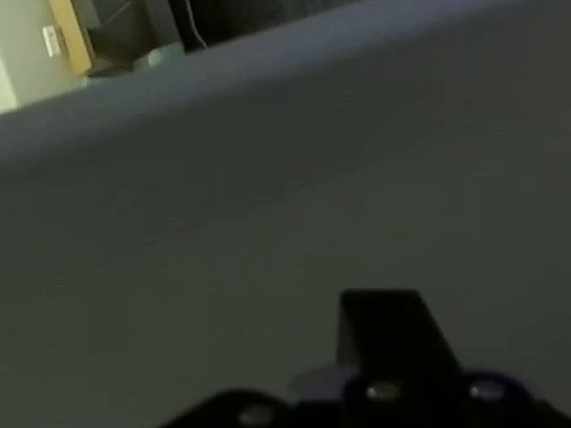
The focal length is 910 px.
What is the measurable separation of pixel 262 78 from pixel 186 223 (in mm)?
32

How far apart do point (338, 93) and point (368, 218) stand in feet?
0.12

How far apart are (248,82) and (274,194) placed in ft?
0.09

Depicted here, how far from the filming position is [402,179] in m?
0.19

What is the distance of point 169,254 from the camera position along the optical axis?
0.17m

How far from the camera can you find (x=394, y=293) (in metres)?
0.17

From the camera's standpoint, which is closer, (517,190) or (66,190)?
(66,190)

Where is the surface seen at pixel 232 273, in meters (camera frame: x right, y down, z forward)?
(-0.011, 0.012, 0.187)

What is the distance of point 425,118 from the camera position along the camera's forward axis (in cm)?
18.3

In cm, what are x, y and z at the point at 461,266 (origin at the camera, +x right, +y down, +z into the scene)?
(4.2, 1.3, 22.4)

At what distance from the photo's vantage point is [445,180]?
199 millimetres

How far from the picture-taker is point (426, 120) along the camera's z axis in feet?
0.60

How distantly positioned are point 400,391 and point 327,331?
3.53 inches

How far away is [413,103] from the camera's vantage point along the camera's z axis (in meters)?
0.18

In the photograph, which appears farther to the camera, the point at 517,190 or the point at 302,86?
the point at 517,190

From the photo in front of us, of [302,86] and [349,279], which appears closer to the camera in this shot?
[302,86]

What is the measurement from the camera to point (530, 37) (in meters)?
0.18

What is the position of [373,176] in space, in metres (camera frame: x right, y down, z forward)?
(0.017, -0.007, 0.187)

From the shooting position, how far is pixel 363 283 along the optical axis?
212mm

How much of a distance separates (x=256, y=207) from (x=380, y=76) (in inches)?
1.34
